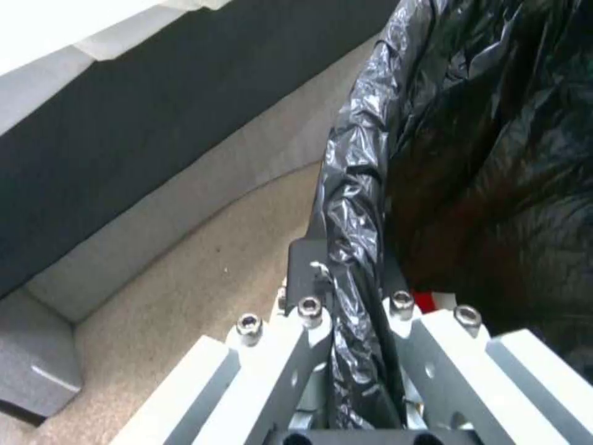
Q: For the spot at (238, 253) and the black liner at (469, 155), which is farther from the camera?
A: the spot at (238, 253)
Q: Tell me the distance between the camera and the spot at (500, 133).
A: approx. 0.181 meters
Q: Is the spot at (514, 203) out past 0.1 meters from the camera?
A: yes
